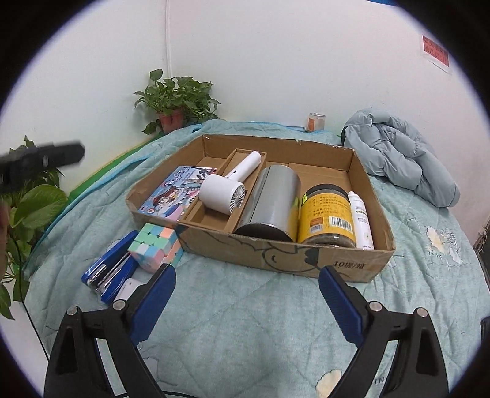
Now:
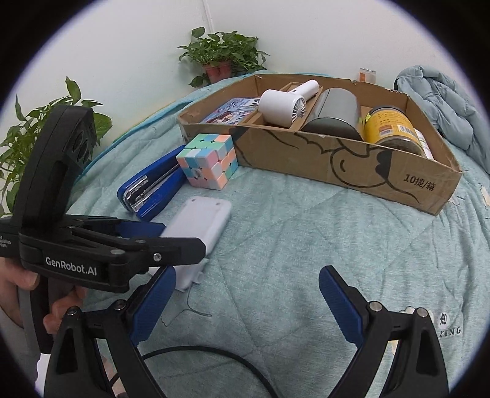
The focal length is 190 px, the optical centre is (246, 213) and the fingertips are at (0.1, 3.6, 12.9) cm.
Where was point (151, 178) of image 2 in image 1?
[108, 264]
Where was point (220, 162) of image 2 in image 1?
[166, 257]
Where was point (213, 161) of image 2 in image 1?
[160, 258]
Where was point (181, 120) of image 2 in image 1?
[130, 203]
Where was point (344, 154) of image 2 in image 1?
[274, 252]
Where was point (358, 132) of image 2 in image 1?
[287, 232]
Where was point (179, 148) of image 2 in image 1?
[130, 235]
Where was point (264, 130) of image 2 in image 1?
[202, 230]
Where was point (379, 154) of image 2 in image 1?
[307, 251]
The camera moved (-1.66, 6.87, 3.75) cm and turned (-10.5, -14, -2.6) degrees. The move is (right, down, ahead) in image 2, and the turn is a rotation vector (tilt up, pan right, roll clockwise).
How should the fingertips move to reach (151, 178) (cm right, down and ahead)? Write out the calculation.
Match in image 1: (108, 264)
Lens distortion: too large to triangulate
Depth by eye ≈ 21.8 cm
Right of the camera ≈ -12.3 cm
Down from the camera ≈ -4.6 cm
Offset = (right, down, depth) − fingertips = (-12.3, -4.6, 21.8) − (0.1, 3.6, 12.9) = (-12.4, -8.2, 8.9) cm
Is that point where the fingertips would close? no
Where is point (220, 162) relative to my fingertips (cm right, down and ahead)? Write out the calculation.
Match in image 1: (166, 257)
Lens distortion: too large to triangulate
Depth by eye ≈ 21.5 cm
Right of the camera ≈ -3.1 cm
Down from the camera ≈ -6.0 cm
Offset = (right, down, depth) − fingertips = (-3.1, -6.0, 21.5) − (0.1, 3.6, 12.9) = (-3.2, -9.6, 8.6) cm
Is that point where the fingertips would close? no
